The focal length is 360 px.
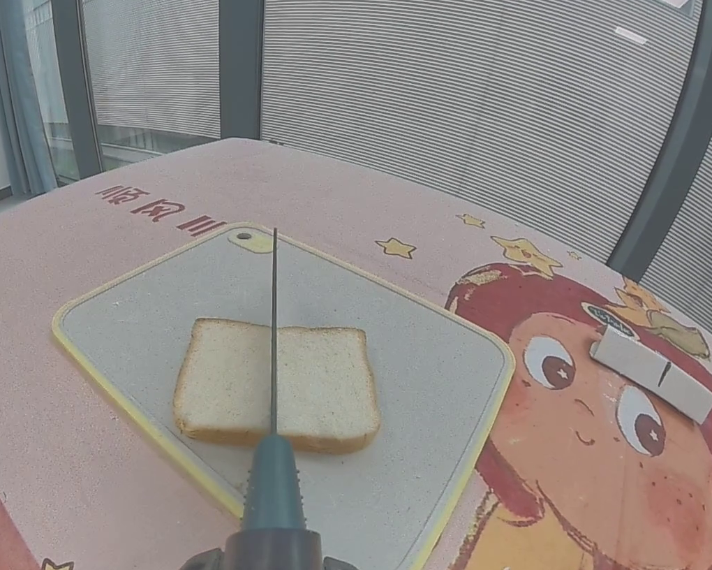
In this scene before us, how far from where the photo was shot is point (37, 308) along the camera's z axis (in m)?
0.193

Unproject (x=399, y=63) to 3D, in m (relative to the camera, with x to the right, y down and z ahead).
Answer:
(0.166, -0.733, 1.177)

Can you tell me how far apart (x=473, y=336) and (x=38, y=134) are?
317.7cm

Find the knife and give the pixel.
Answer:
(274, 355)

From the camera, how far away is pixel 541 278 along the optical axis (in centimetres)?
36.7

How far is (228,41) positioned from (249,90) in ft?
0.696

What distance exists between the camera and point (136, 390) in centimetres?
15.6

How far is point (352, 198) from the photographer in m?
0.445

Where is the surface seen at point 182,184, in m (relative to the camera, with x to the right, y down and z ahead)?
(-0.204, -0.131, 0.418)

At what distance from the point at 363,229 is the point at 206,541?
1.017 ft

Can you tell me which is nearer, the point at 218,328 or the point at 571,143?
the point at 218,328

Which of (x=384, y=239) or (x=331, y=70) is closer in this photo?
(x=384, y=239)

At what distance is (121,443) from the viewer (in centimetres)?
13.0

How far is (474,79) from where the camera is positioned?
1.100 m

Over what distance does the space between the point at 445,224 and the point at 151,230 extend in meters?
0.311

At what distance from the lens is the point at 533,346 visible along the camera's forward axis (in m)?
0.264

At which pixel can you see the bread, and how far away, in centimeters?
(324, 384), 17.4 centimeters

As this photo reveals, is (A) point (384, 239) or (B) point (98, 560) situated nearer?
(B) point (98, 560)

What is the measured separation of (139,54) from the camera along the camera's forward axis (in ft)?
5.243
